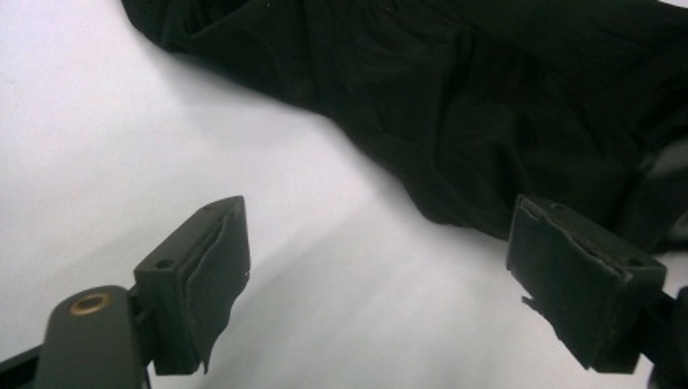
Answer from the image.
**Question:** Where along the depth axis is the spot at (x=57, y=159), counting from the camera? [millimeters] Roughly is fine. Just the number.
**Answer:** 133

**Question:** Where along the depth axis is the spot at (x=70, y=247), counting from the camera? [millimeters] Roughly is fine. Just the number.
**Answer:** 118

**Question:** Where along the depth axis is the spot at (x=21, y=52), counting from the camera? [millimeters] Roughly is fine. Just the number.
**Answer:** 153

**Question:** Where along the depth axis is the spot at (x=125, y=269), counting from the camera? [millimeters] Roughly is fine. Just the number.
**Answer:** 118

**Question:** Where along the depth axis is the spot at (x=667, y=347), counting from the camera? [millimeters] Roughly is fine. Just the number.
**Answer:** 56

